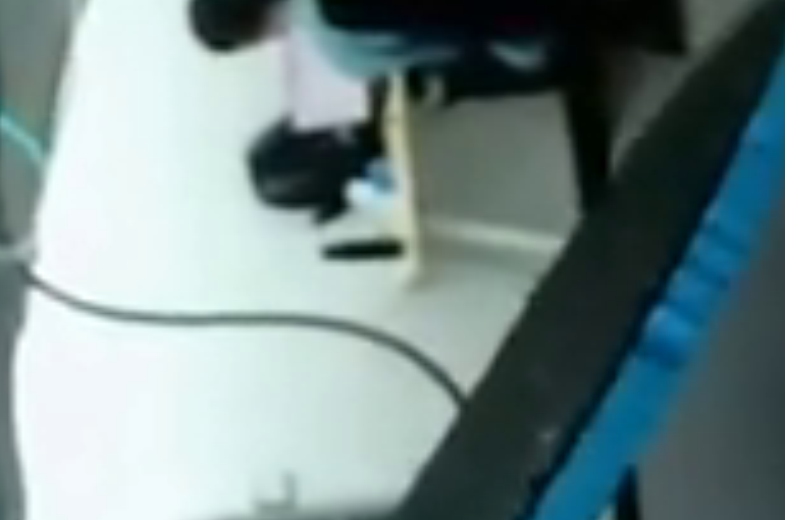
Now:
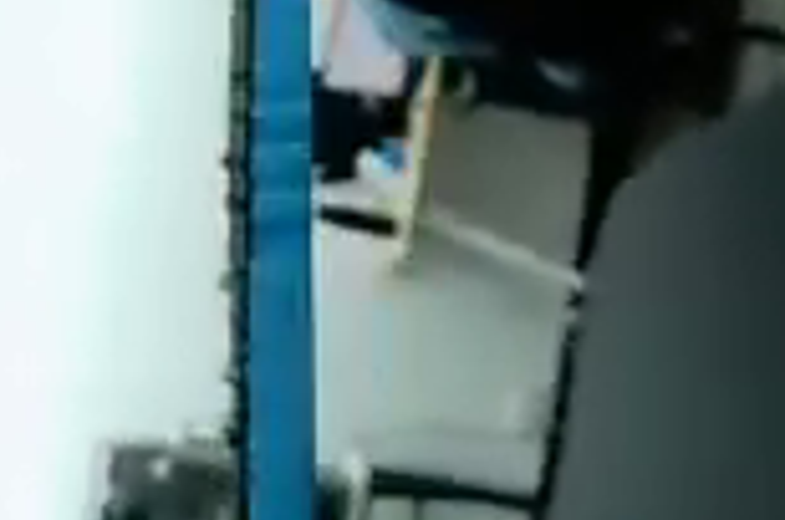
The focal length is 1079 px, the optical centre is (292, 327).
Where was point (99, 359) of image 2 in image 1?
[157, 452]
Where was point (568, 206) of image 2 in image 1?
[561, 177]
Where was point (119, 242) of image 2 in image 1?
[142, 334]
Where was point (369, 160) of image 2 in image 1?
[358, 190]
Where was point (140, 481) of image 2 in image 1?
out of view
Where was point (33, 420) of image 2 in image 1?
out of view
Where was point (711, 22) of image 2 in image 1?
out of view
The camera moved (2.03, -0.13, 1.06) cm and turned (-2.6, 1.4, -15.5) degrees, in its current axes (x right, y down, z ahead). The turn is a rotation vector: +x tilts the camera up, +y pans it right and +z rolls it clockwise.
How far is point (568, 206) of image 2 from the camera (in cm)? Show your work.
Match in image 1: (561, 177)
Lens distortion: small
Corrected for the turn = (561, 177) rotated by (2.6, -1.4, 15.5) degrees = (572, 202)
Disparity in x = 572 - 568 = 4 px, too small to triangulate
Estimated depth ≈ 320.3 cm
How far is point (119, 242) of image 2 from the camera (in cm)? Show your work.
Match in image 1: (142, 334)
Lens distortion: small
Corrected for the turn = (142, 334) rotated by (2.6, -1.4, 15.5) degrees = (125, 241)
Disparity in x = 125 - 119 = 6 px, too small to triangulate
Estimated depth ≈ 316.8 cm
